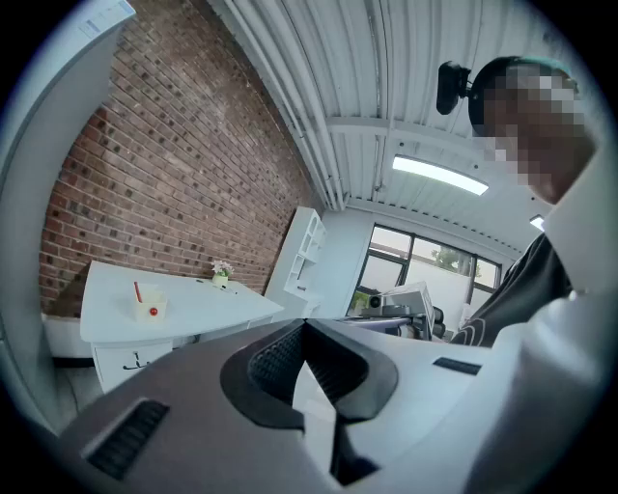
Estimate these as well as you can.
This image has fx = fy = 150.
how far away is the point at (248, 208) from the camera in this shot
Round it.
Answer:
Looks like 133 cm.
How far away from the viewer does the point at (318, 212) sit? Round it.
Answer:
Maybe 300 cm.
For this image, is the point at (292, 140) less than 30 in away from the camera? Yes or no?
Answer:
no
